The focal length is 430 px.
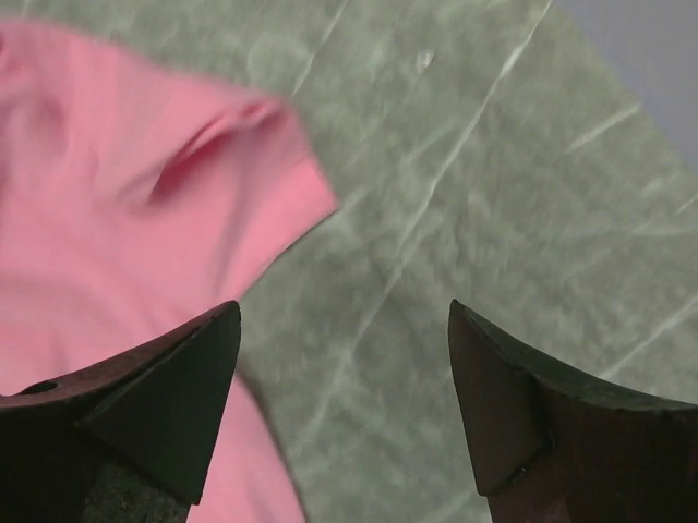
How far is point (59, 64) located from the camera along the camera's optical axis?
20.8cm

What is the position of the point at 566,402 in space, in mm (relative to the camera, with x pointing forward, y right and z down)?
(66, 32, 22)

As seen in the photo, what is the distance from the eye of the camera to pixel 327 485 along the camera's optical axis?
255 mm

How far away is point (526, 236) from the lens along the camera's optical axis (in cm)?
27.3

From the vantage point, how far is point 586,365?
0.290 meters

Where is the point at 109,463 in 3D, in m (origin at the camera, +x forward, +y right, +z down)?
(0.072, -0.042, 0.035)

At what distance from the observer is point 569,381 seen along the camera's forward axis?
0.080 m

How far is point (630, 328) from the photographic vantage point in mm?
296

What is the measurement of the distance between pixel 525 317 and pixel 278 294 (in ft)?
0.518

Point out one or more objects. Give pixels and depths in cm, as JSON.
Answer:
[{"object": "pink cloth", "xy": [121, 208], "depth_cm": 21.9}]

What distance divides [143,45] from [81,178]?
75mm

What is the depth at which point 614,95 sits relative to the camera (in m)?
0.280

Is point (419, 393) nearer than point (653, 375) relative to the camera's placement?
Yes

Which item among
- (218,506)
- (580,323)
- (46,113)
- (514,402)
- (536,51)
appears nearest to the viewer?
(514,402)

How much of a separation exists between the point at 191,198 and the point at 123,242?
41mm

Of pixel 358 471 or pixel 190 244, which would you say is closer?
pixel 190 244

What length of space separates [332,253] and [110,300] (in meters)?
0.119

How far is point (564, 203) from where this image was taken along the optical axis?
0.277 meters
